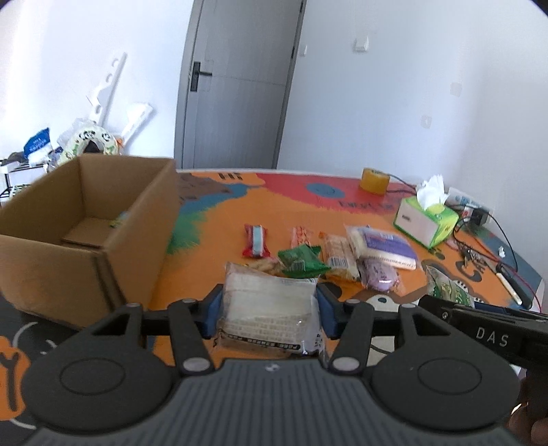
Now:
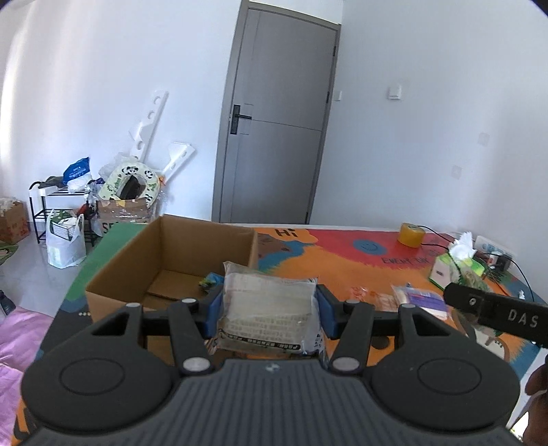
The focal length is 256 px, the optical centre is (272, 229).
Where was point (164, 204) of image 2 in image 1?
hidden
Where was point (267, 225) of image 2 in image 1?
[212, 170]
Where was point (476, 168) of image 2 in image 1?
[448, 118]
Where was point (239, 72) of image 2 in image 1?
[200, 29]
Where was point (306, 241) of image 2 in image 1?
[252, 183]
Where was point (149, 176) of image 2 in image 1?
[106, 139]
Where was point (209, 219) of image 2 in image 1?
hidden
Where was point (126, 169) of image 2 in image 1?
[83, 134]
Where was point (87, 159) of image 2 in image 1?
[47, 129]
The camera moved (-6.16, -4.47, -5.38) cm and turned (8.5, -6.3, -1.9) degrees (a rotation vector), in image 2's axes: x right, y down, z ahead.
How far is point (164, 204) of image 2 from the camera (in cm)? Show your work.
Same point in image 1: hidden, so can't triangulate
Depth ≈ 187.6 cm
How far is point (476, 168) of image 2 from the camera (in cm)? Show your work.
Same point in image 1: (448, 118)
Lens distortion: too large to triangulate
Depth ≈ 74.9 cm
